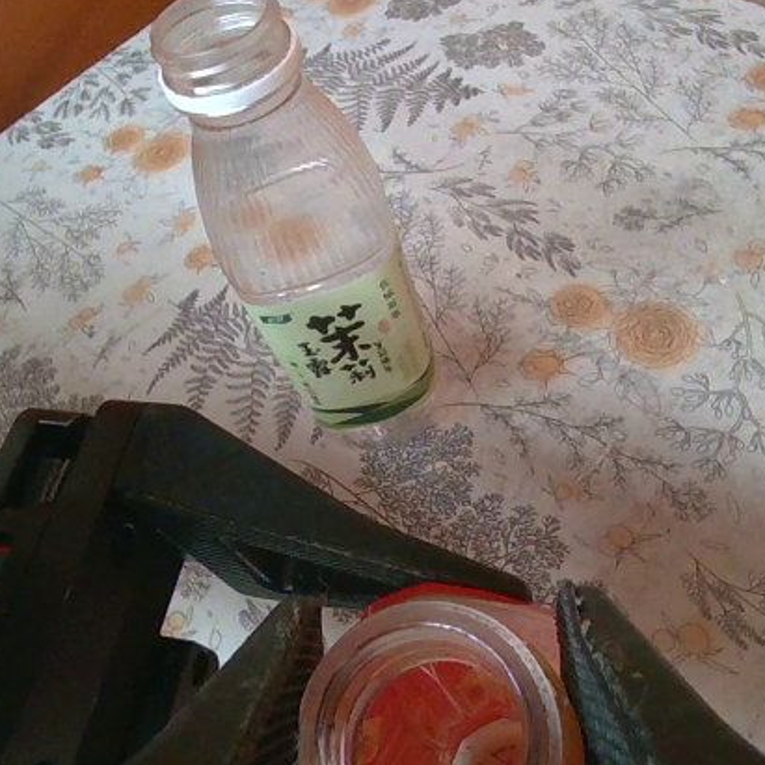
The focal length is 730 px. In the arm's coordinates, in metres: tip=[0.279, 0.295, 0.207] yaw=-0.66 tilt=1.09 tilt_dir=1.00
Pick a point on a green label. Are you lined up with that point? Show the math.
Green label: pixel (350, 343)
Going straight down, the gripper lands at: (436, 629)
Offset right in the picture ≈ -0.049 m
Offset up in the picture ≈ 0.139 m
Picture right, in the arm's axes = (cos(yaw), sin(yaw)) = (cos(-0.66), sin(-0.66)) = (0.790, -0.613)
Picture up, in the arm's axes = (-sin(yaw), cos(yaw)) = (0.613, 0.790)
Move = offset right × picture right + offset up × picture up = -0.049 × (0.790, -0.613) + 0.139 × (0.613, 0.790) = (0.046, 0.140) m
New position = tip + move = (0.279, 0.295) + (0.046, 0.140) = (0.325, 0.435) m
Length of the move = √(0.046² + 0.140²) = 0.147 m
Lined up (within 0.02 m)? 0.147 ≥ 0.02, so no
